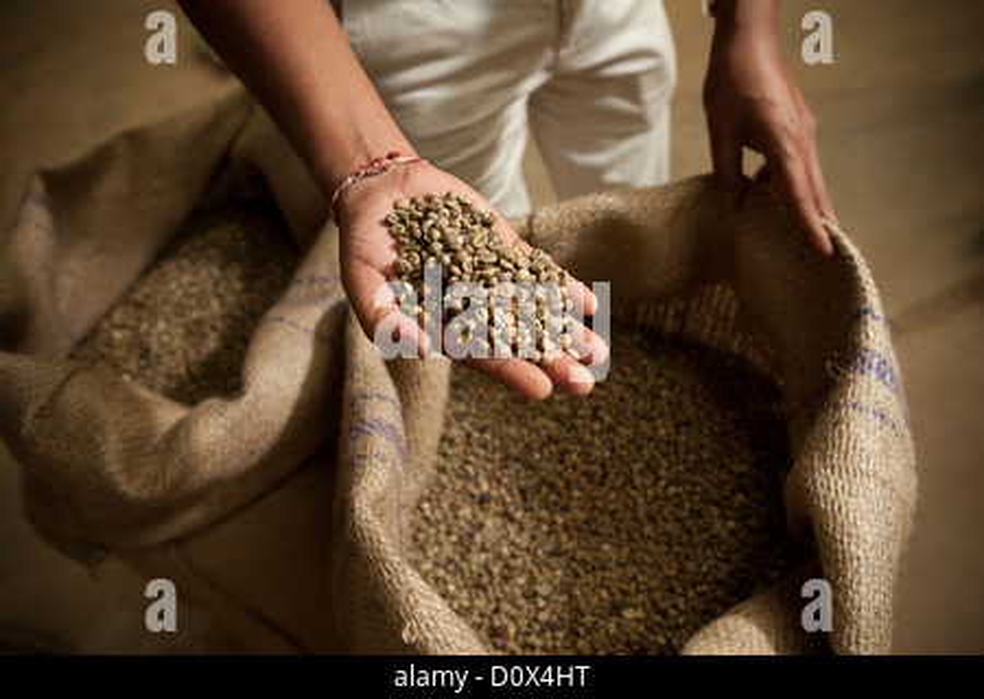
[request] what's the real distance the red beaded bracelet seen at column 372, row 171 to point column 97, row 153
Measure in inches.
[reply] 11.8 in
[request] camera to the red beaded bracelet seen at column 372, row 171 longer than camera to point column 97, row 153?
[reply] no
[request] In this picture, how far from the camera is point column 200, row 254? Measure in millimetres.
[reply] 844 mm
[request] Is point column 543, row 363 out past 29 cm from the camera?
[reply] yes
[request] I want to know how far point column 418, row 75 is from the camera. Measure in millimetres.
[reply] 668 mm
